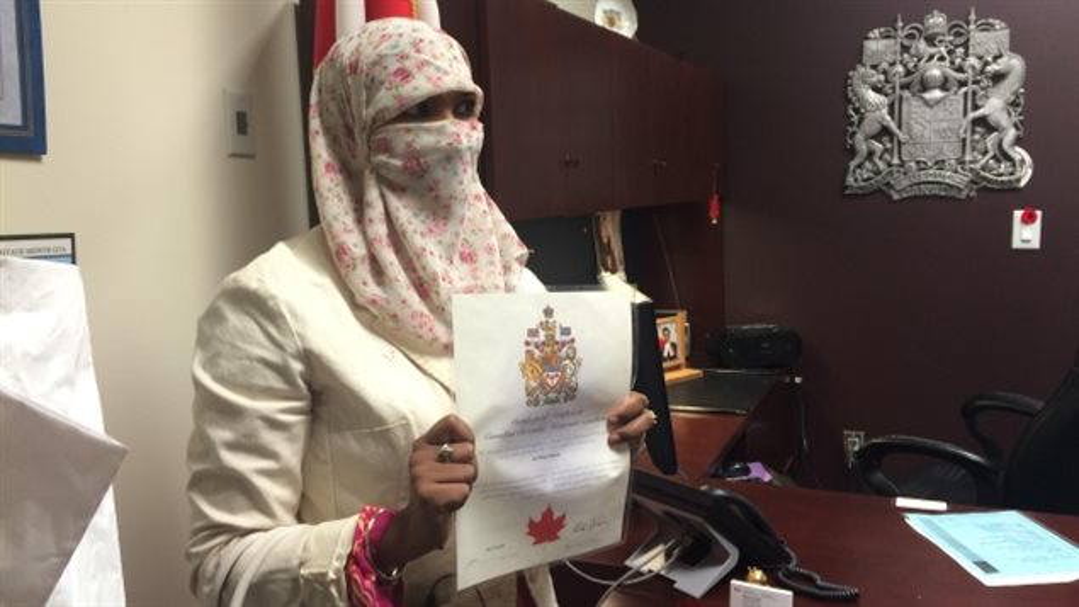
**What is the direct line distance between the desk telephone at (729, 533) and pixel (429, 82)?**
~0.6 meters.

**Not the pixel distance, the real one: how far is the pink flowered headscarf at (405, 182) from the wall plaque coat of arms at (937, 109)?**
~1.9 meters.

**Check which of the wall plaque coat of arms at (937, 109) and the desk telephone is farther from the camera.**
The wall plaque coat of arms.

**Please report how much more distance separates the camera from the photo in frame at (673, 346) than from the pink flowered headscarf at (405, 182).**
~1.5 meters.

